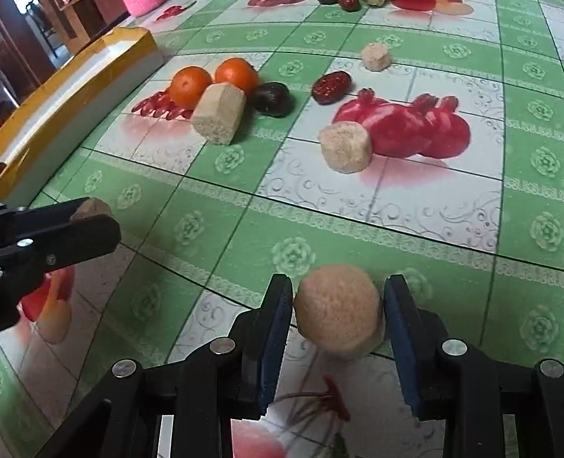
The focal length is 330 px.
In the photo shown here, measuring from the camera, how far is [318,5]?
11.97 inches

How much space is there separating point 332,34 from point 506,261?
0.787 feet

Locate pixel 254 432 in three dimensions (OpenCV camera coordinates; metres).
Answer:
(-0.015, 0.089, 0.126)

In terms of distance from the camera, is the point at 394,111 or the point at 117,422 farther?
the point at 394,111

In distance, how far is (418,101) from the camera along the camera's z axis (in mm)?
193

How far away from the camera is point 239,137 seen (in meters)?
0.219

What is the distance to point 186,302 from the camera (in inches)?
6.62

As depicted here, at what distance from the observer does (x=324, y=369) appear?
0.133 meters

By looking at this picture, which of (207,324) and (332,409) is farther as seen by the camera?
(207,324)

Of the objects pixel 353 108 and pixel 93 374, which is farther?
pixel 353 108

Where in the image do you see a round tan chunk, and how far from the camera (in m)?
[338,318], 0.110 m

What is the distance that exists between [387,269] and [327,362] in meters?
0.051

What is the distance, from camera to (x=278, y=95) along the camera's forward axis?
0.674 feet

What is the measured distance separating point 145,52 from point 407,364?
35.0cm

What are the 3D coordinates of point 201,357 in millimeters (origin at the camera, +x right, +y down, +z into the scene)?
(-21, 33, 79)

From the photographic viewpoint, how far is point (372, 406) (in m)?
0.119

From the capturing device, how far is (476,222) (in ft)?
0.475

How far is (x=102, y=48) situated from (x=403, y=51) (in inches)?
16.66
